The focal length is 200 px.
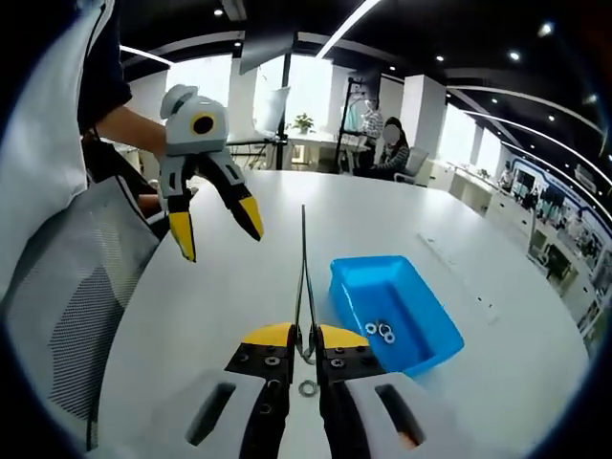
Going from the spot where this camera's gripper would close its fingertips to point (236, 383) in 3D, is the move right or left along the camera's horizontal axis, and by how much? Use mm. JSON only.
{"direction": "left", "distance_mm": 27}

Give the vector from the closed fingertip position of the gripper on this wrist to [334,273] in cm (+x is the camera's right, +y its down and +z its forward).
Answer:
(3.0, -1.2, 12.2)

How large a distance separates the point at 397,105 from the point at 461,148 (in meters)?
2.04

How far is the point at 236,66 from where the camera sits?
3.00 metres

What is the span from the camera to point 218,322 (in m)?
0.21

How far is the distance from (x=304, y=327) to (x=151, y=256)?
0.30 metres

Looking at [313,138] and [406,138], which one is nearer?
[313,138]

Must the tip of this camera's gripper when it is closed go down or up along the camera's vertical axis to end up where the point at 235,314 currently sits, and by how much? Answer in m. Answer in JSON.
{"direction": "down", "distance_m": 0.037}

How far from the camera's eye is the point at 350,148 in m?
2.12

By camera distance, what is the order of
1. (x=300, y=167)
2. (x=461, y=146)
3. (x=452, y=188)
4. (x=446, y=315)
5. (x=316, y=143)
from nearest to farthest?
1. (x=446, y=315)
2. (x=316, y=143)
3. (x=452, y=188)
4. (x=300, y=167)
5. (x=461, y=146)

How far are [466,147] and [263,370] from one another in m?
6.02

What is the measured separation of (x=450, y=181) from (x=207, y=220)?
10.317 ft

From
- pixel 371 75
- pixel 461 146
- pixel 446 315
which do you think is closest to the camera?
pixel 446 315

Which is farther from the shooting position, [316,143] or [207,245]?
[316,143]

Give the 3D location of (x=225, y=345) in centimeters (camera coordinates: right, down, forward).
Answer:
(-9.0, 12.3, 18.6)

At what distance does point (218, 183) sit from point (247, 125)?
4.33m

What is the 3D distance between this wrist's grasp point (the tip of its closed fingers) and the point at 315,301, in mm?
137

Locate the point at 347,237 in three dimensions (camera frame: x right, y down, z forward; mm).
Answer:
(82, 7, 402)

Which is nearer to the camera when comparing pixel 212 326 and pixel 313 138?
pixel 212 326

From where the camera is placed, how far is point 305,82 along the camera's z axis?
3322 mm

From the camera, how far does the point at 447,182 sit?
2.45 metres

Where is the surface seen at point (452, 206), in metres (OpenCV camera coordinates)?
(0.657, -0.126, 0.731)

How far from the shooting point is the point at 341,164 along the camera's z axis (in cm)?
238.5

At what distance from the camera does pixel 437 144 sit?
342.7 centimetres

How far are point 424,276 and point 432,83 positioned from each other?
4.59 meters

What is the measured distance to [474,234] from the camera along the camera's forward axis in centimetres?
50.8

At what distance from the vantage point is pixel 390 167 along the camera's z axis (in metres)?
1.95
